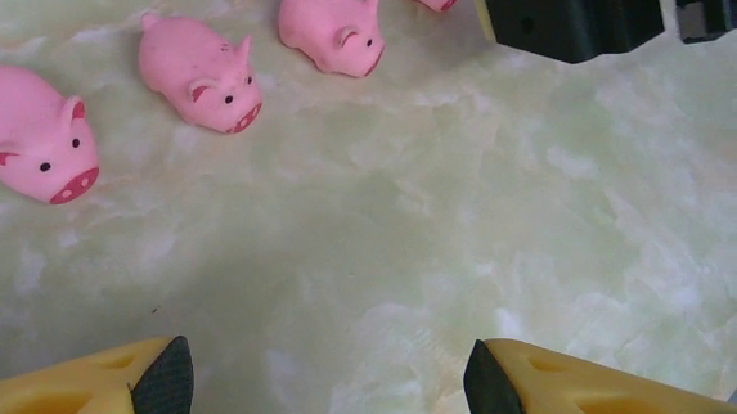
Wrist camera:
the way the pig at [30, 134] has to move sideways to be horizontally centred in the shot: right.
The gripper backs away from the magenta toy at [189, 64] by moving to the right.
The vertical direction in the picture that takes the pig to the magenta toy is up.
